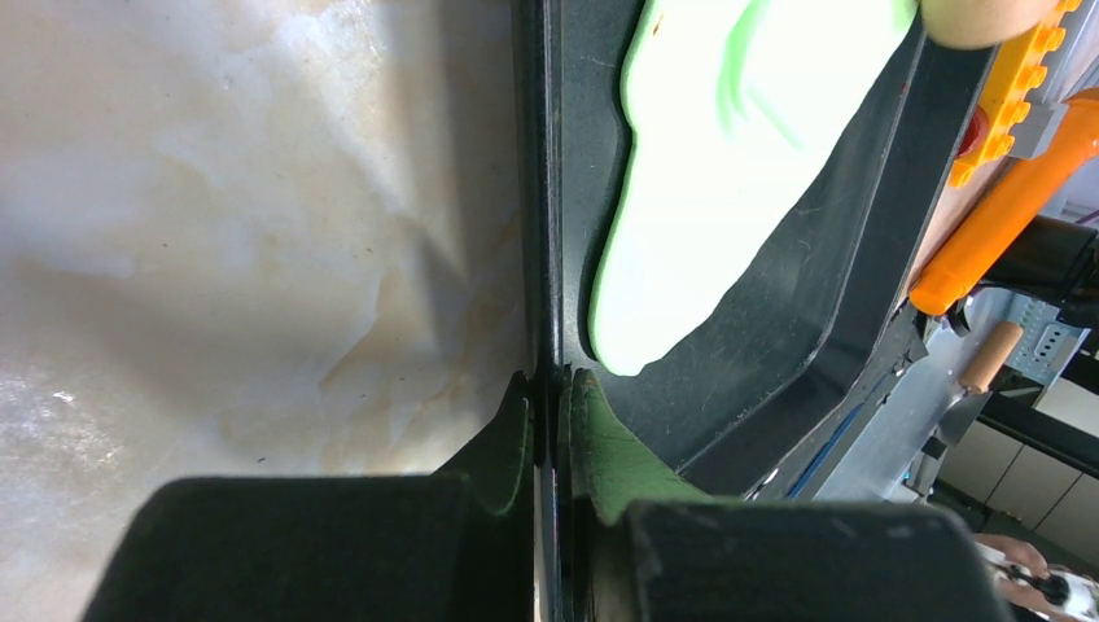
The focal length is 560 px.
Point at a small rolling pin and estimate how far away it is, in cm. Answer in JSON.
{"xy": [1005, 336], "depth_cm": 73.5}
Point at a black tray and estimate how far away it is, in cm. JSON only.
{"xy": [730, 407], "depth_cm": 26.9}
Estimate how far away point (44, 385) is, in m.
0.084
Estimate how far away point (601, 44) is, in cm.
12.5
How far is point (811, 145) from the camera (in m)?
0.196
